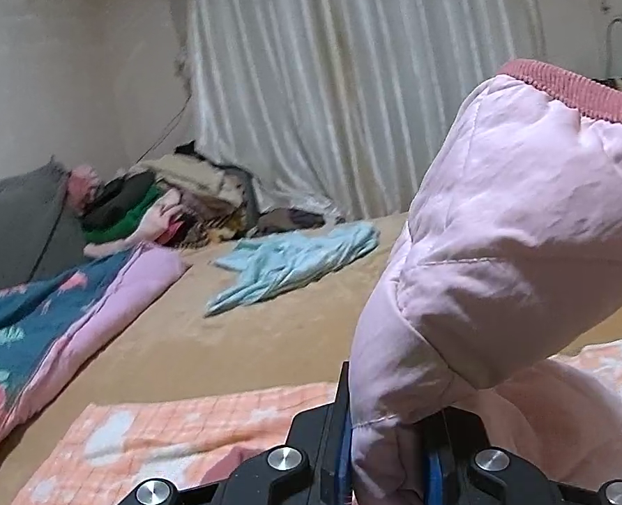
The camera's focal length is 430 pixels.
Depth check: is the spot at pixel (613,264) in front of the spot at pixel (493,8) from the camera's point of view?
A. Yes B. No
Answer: A
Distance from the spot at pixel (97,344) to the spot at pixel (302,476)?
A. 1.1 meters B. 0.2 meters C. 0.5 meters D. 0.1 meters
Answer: A
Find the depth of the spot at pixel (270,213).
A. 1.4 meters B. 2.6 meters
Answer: B
